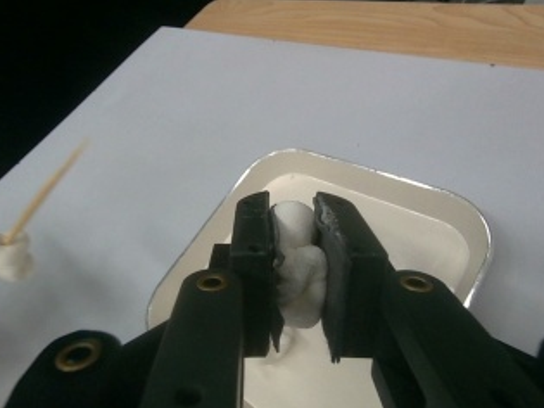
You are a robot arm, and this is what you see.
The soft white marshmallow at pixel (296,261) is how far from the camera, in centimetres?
9.0 centimetres
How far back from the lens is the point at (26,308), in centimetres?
28.1 centimetres
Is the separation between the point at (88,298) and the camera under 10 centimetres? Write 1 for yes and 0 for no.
0
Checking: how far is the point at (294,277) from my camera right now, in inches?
3.4 inches
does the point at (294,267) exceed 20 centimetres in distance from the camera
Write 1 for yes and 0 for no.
0
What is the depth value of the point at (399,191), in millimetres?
216 millimetres
